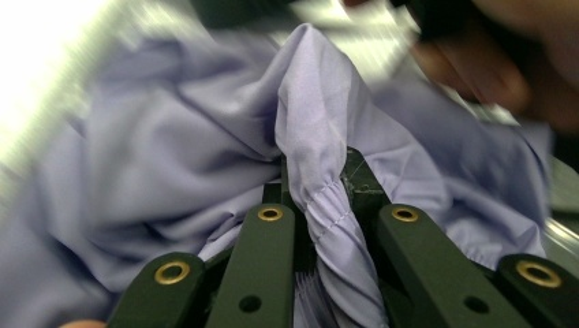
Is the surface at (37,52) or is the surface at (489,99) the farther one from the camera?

The surface at (37,52)

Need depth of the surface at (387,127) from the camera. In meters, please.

0.125 metres

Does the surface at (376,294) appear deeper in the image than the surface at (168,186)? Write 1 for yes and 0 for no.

0

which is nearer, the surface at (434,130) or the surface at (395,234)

The surface at (395,234)

